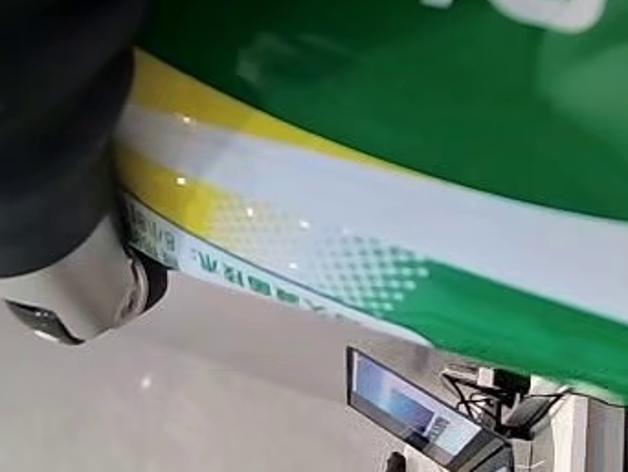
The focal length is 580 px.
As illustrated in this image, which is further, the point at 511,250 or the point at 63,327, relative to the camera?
the point at 63,327

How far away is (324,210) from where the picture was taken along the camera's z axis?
0.256 ft

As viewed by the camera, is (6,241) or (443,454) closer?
(6,241)

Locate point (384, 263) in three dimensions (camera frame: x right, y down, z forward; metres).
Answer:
(0.009, 0.004, 0.078)

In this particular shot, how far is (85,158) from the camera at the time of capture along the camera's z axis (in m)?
0.07

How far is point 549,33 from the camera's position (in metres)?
0.07

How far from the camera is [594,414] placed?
27.68 inches

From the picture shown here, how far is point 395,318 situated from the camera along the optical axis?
0.287 ft

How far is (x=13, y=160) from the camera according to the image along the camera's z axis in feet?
0.20

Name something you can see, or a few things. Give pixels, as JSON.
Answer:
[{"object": "tube", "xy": [531, 151]}]

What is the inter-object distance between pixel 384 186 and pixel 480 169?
0.45 inches

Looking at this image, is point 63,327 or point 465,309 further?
point 63,327

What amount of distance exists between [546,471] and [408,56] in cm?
76.7

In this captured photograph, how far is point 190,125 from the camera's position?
75mm

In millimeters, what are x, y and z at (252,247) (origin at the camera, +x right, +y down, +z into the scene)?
(-9, 2, 83)

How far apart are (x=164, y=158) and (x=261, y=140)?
0.045 feet

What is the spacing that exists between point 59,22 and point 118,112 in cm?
1.4

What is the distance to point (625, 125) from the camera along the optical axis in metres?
0.07
